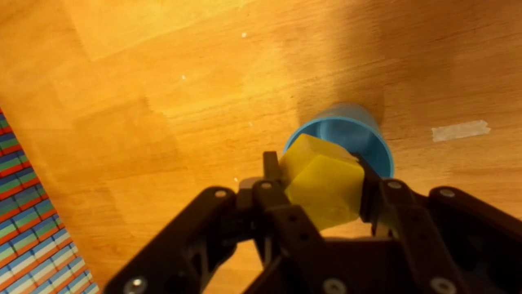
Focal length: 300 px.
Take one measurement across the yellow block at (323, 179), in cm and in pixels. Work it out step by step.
Real span ~ 4.9 cm
Edge pixels: (290, 146), (358, 214)
Span in pixels = sqrt((358 - 290)**2 + (214 - 146)**2) = 96 px
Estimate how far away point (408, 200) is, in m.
0.117
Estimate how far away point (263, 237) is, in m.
0.110
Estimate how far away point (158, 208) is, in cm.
41.7
